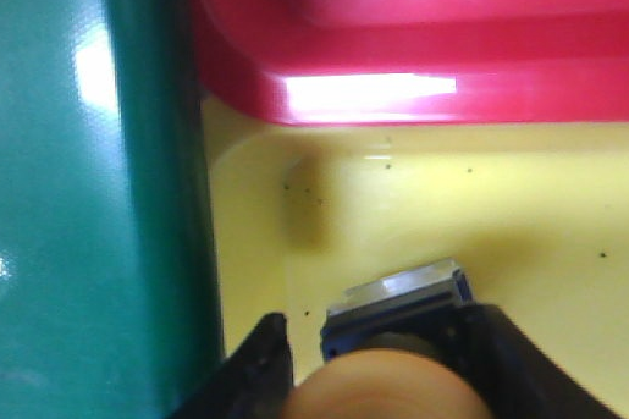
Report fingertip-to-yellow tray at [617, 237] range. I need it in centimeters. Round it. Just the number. 8
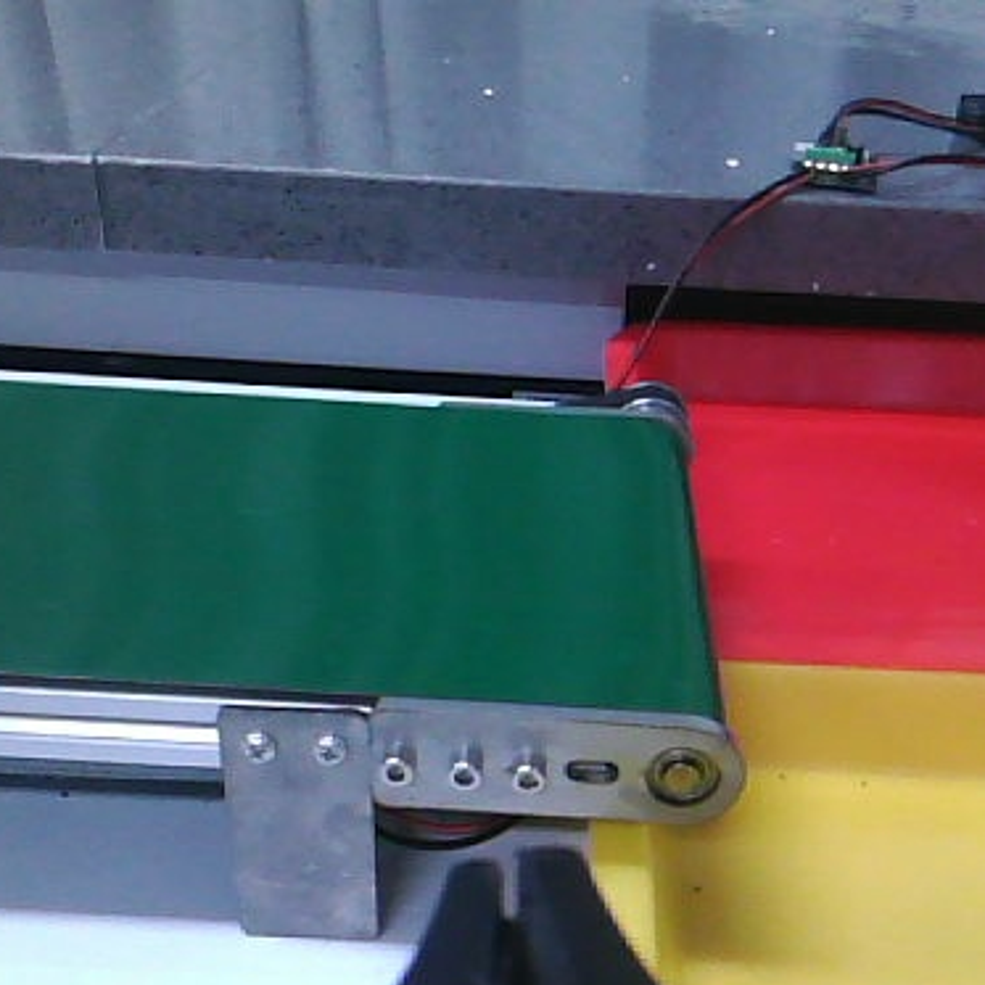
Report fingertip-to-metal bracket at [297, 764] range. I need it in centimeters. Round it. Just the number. 18
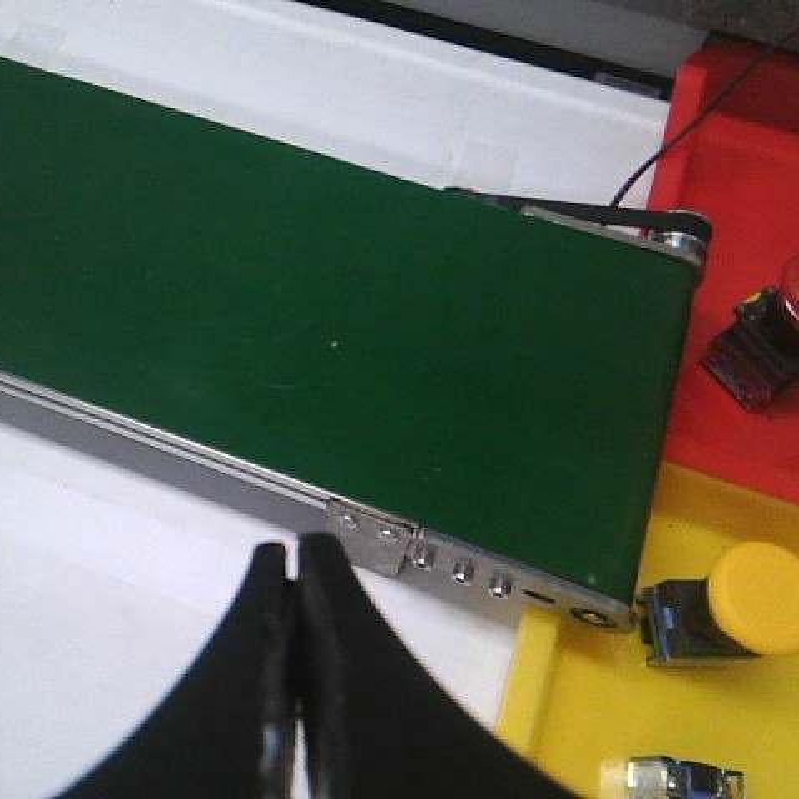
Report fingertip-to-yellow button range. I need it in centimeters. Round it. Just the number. 22
